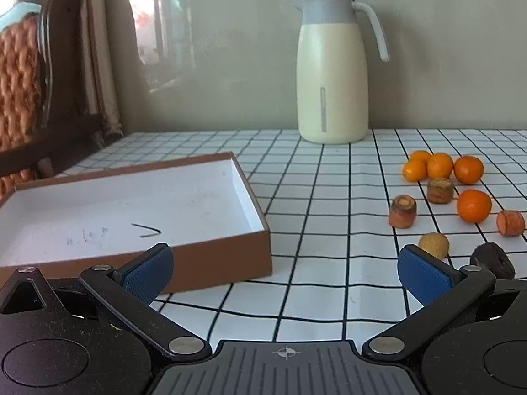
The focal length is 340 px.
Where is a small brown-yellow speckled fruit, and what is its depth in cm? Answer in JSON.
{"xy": [435, 244], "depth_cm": 26.8}
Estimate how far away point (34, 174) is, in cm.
61.3
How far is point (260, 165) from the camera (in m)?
0.530
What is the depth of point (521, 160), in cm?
47.2
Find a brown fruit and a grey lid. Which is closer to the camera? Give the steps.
Brown fruit: pixel (402, 213), depth ≈ 32.5 cm
Grey lid: pixel (321, 8), depth ≈ 53.8 cm
Depths: 32.5 < 53.8
Closer: brown fruit
